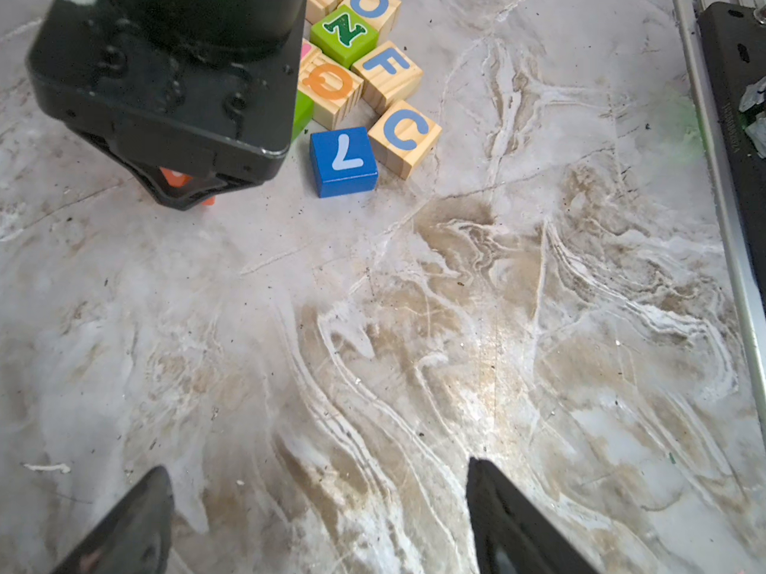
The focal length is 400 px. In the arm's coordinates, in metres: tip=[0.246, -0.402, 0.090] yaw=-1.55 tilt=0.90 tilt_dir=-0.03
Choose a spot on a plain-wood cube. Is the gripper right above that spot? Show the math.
Plain-wood cube: pixel (369, 0)
Going straight down, the gripper lands at: (313, 470)
Gap right in the image ≈ 0.031 m
Gap up in the image ≈ 0.241 m
Image right, in the arm's axes = (cos(yaw), sin(yaw)) = (cos(-1.55), sin(-1.55)) = (0.021, -1.000)
Image up, in the arm's axes = (-sin(yaw), cos(yaw)) = (1.000, 0.021)
Move = gap right × image right + gap up × image up = 0.031 × (0.021, -1.000) + 0.241 × (1.000, 0.021) = (0.242, -0.026) m
New position = tip + move = (0.246, -0.402) + (0.242, -0.026) = (0.488, -0.428) m
Length of the move = √(0.242² + (-0.026)²) = 0.243 m
Lined up (within 0.02 m)? 0.243 ≥ 0.02, so no
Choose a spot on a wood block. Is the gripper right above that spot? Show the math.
Wood block: pixel (388, 71)
Going straight down, the gripper lands at: (313, 470)
Gap right in the image ≈ 0.040 m
Gap up in the image ≈ 0.189 m
Image right, in the arm's axes = (cos(yaw), sin(yaw)) = (cos(-1.55), sin(-1.55)) = (0.021, -1.000)
Image up, in the arm's axes = (-sin(yaw), cos(yaw)) = (1.000, 0.021)
Move = gap right × image right + gap up × image up = 0.040 × (0.021, -1.000) + 0.189 × (1.000, 0.021) = (0.190, -0.036) m
New position = tip + move = (0.246, -0.402) + (0.190, -0.036) = (0.436, -0.438) m
Length of the move = √(0.190² + (-0.036)²) = 0.193 m
Lined up (within 0.02 m)? 0.193 ≥ 0.02, so no
